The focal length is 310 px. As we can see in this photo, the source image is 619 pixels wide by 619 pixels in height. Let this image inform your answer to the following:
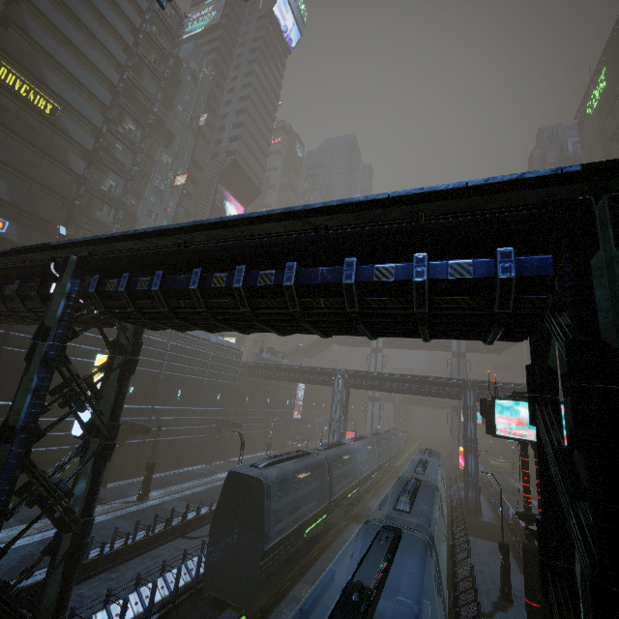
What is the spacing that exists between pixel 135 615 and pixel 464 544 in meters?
18.1

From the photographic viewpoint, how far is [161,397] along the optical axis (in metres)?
29.1

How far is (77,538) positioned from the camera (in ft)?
33.0

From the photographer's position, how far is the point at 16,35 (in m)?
27.0

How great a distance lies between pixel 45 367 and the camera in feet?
30.3

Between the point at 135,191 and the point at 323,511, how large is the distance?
138 feet

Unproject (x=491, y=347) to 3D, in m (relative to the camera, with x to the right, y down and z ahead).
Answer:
(31.28, 6.55, 53.09)

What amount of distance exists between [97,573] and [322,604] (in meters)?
10.4

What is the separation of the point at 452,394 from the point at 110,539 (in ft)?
96.9

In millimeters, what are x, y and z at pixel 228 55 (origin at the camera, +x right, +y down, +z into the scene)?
(-15599, -49039, 59781)

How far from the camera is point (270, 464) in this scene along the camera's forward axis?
50.0 feet

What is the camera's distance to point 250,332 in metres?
9.72

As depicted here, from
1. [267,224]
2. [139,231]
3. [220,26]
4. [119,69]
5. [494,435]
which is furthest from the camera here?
[220,26]

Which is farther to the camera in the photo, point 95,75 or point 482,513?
point 95,75

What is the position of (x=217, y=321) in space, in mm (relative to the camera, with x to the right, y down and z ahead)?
(-2511, 329, 8414)

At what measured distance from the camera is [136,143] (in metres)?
40.4

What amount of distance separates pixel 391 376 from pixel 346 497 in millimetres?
13894

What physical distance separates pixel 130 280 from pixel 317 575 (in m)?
18.8

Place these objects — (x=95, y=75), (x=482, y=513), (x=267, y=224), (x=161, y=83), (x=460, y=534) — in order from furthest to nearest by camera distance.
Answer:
(x=161, y=83) → (x=95, y=75) → (x=482, y=513) → (x=460, y=534) → (x=267, y=224)

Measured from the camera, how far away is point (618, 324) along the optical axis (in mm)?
4492

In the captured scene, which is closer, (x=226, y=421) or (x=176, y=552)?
(x=176, y=552)

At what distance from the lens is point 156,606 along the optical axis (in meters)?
11.7

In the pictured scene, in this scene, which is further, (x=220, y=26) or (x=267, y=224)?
(x=220, y=26)
